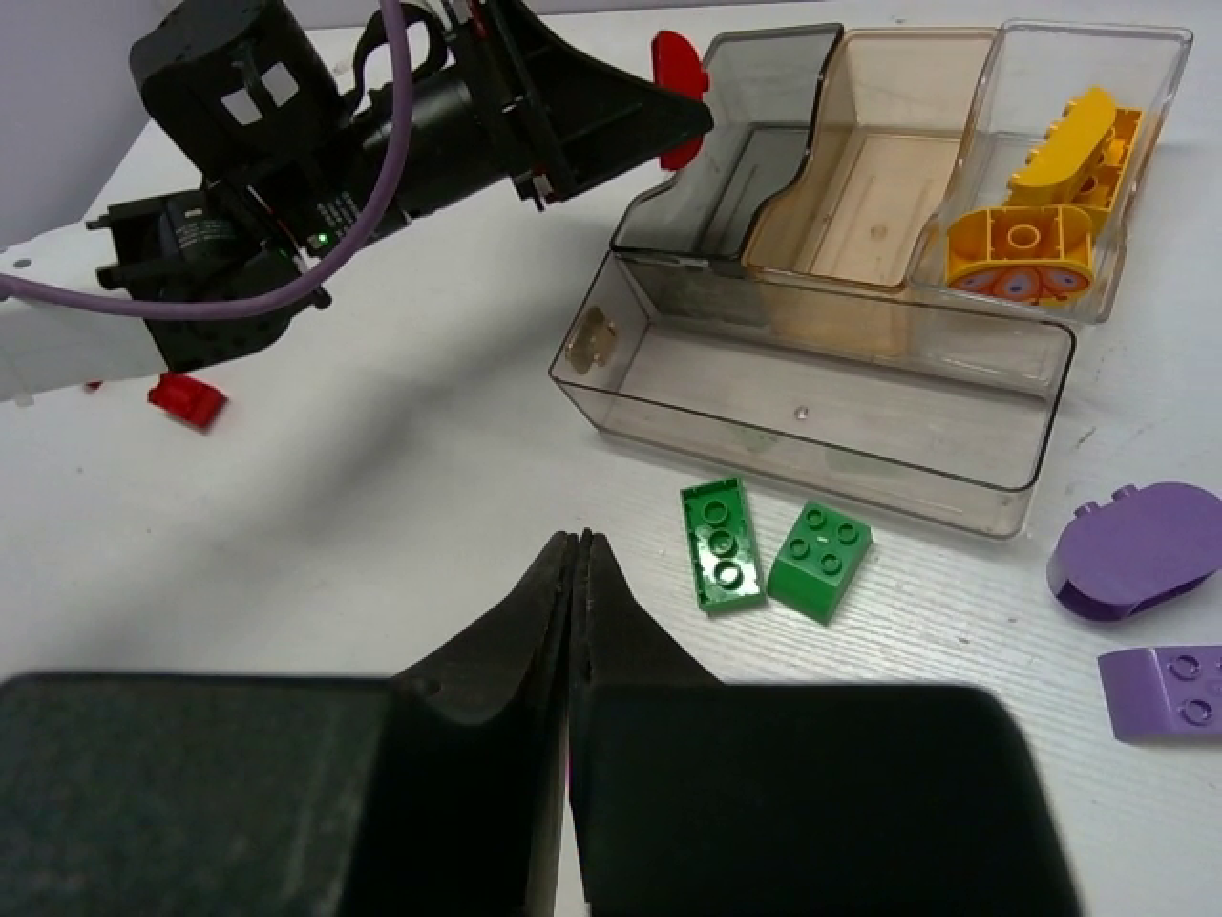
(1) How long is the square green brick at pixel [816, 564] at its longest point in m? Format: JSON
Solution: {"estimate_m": 0.049}
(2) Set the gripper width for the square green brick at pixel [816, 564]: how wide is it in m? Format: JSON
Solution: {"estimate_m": 0.033}
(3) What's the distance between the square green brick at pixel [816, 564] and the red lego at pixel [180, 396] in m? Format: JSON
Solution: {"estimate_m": 0.484}
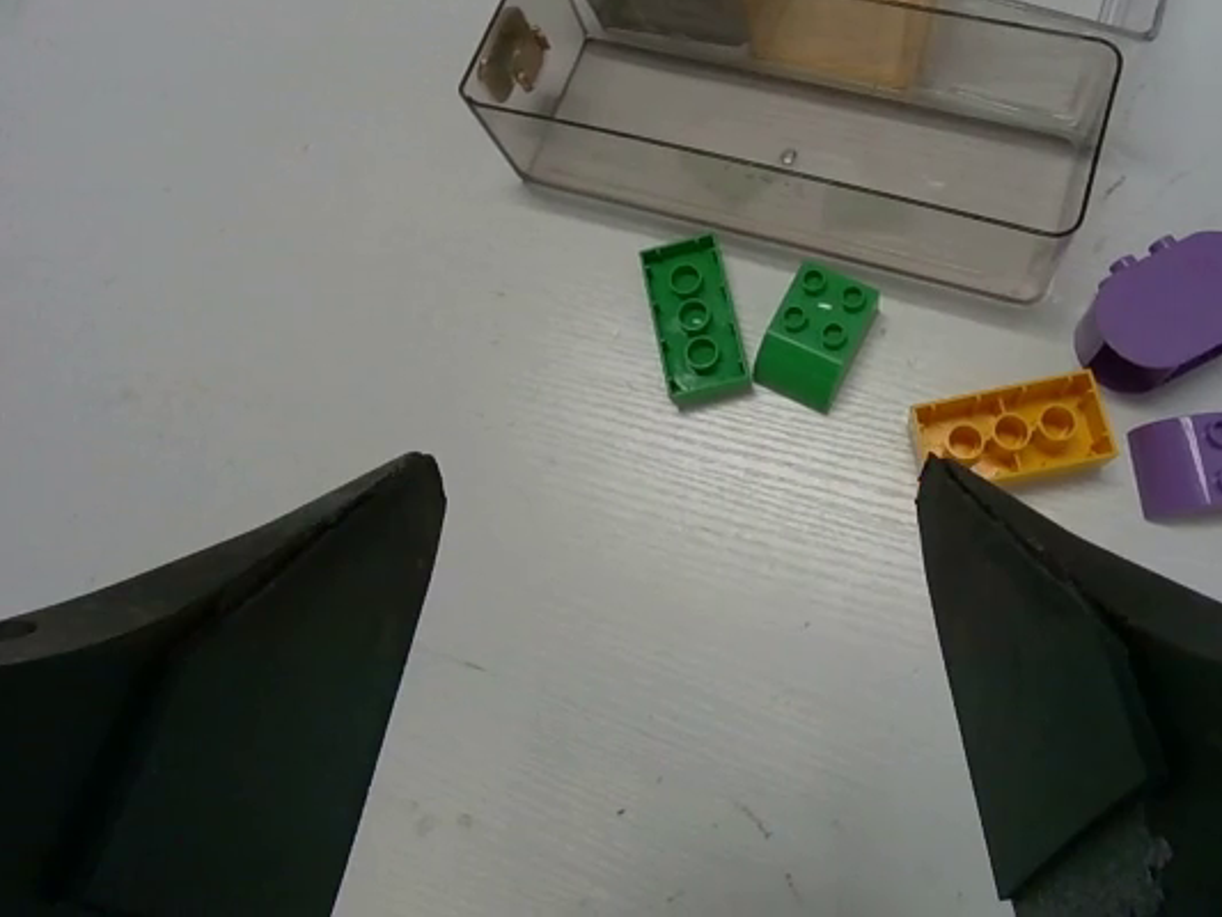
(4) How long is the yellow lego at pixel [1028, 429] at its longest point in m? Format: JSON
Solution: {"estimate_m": 0.065}
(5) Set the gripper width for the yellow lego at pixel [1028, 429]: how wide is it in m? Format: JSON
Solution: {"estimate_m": 0.031}
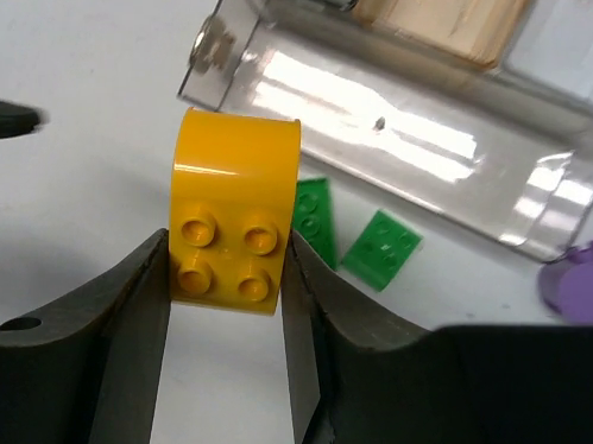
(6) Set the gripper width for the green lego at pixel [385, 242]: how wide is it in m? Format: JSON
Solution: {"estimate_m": 0.031}
